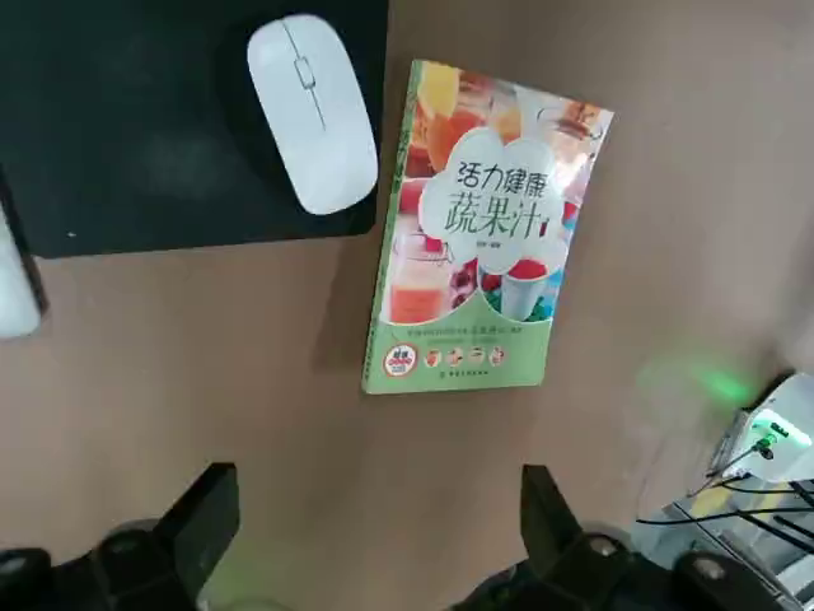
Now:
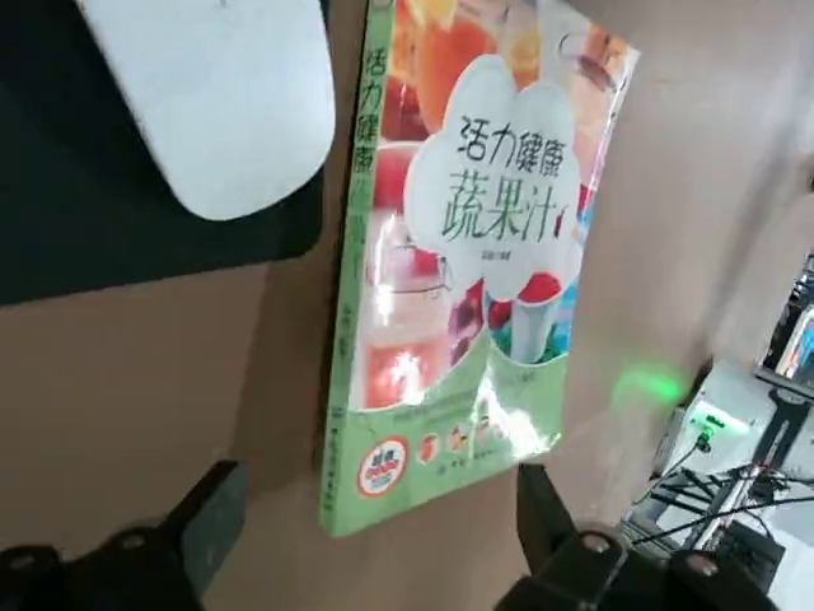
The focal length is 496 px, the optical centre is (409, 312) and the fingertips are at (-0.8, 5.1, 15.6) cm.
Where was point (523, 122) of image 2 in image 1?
[509, 163]
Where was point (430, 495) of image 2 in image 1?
[434, 388]
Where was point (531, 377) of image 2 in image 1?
[517, 330]
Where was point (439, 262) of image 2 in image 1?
[443, 245]
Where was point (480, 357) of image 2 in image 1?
[474, 308]
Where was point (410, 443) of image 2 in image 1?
[420, 351]
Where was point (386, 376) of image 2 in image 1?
[403, 306]
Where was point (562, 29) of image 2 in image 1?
[539, 106]
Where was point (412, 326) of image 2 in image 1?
[423, 280]
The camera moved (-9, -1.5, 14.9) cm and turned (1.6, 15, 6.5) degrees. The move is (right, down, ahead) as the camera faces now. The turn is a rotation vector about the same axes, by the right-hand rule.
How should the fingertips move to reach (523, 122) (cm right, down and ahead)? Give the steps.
In image 1: (509, 163)
Lens distortion: small
Corrected for the turn = (509, 163) rotated by (-1.6, -15, -6.5) degrees = (361, 177)
Disparity in x = 361 - 523 = -162 px
Pixels from centre = 361 - 409 = -48 px
Depth = (focal length * move right - pixels from centre * move ahead) / disparity = (496 * (-9) - (-48) * 14.9) / (-162) = (-4464 - (-715.2)) / (-162) = -3748.8 / (-162) = 23.1 cm
Right of the camera = (x - centre x) * depth / focal length = (523 - 409) * 23.1 / 496 = 5.3 cm
Down from the camera = (y - centre y) * depth / focal length = (122 - 312) * 23.1 / 496 = -8.8 cm
From the fingertips = (right, down, depth) - fingertips = (5.3, -8.8, 23.1) - (-0.8, 5.1, 15.6) = (6.1, -13.9, 7.5) cm
Between the fingers? no
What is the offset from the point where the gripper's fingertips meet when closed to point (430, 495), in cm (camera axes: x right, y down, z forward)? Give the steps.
In image 1: (434, 388)
Lens distortion: small
Corrected for the turn = (434, 388) rotated by (-1.6, -15, -6.5) degrees = (312, 408)
Disparity in x = 312 - 430 = -118 px
Pixels from centre = 312 - 409 = -97 px
Depth = (focal length * move right - pixels from centre * move ahead) / disparity = (496 * (-9) - (-97) * 14.9) / (-118) = (-4464 - (-1445.3)) / (-118) = -3018.7 / (-118) = 25.6 cm
Right of the camera = (x - centre x) * depth / focal length = (430 - 409) * 25.6 / 496 = 1.1 cm
Down from the camera = (y - centre y) * depth / focal length = (495 - 312) * 25.6 / 496 = 9.4 cm
From the fingertips = (right, down, depth) - fingertips = (1.1, 9.4, 25.6) - (-0.8, 5.1, 15.6) = (1.9, 4.3, 10.0) cm
Between the fingers? no
